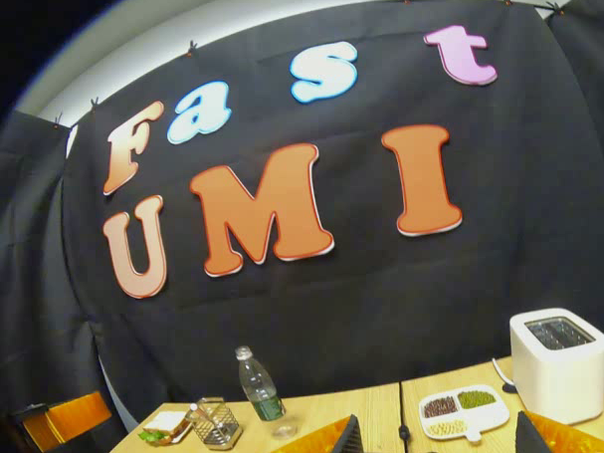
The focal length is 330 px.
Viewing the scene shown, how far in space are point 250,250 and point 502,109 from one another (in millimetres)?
773

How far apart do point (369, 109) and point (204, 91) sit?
0.524 m

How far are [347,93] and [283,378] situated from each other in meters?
0.862

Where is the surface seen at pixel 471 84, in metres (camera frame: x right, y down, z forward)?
(0.400, -0.468, 0.706)

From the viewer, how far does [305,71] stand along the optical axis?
32.06 inches

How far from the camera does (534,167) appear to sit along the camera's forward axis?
64.8cm

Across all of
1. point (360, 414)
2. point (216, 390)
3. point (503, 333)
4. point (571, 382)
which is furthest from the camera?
point (216, 390)

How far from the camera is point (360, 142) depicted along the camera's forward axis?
754 millimetres

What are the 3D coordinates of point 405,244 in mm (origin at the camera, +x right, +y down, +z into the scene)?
(241, 46, 712)

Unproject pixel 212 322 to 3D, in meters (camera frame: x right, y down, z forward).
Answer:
(-0.262, 0.270, 0.815)

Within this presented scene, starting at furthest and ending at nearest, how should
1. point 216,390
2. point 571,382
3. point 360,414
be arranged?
1. point 216,390
2. point 360,414
3. point 571,382

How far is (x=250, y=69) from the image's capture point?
33.60 inches

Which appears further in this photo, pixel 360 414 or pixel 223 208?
pixel 223 208

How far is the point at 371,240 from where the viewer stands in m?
0.732

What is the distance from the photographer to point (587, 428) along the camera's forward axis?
0.733ft

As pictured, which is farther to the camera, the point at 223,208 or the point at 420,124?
the point at 223,208

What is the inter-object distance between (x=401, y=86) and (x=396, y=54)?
0.135m

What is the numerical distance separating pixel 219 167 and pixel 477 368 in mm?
860

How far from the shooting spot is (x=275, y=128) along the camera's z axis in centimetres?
81.0

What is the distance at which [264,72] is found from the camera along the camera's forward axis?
841mm

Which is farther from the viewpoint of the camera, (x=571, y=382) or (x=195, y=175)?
(x=195, y=175)

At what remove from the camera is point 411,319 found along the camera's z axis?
2.288ft

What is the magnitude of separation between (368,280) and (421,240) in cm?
16.5
